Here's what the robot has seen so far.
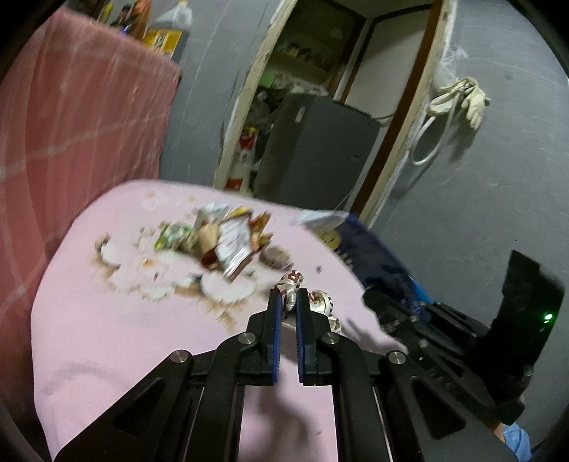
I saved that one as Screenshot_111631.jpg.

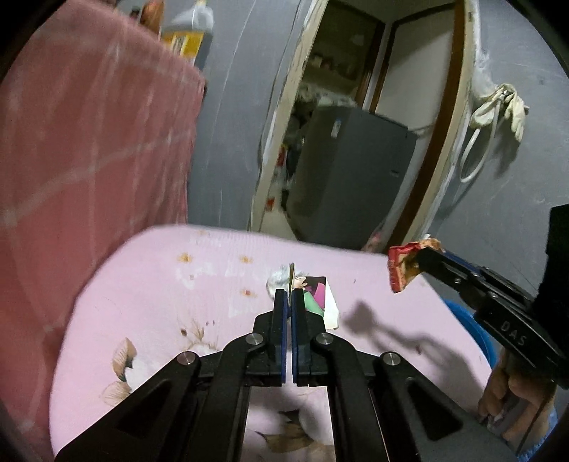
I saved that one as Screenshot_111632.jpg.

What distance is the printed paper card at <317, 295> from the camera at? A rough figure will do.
14 cm
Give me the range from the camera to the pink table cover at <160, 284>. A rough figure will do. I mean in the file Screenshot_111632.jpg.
17 cm
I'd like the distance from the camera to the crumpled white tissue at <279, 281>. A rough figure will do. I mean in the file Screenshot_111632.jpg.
21 cm
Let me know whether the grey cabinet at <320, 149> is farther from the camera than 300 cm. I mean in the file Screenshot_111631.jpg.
Nope
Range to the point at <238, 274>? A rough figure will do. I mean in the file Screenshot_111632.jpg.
21 cm
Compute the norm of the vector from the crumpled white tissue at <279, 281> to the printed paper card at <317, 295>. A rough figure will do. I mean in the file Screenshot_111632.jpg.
7 cm
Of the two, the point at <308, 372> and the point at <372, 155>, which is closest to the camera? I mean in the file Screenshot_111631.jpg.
The point at <308, 372>
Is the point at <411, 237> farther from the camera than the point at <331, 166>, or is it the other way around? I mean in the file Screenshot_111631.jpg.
The point at <331, 166>
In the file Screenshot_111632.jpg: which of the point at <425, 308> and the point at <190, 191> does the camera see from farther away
The point at <190, 191>
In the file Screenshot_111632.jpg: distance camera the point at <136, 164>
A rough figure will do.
22 cm
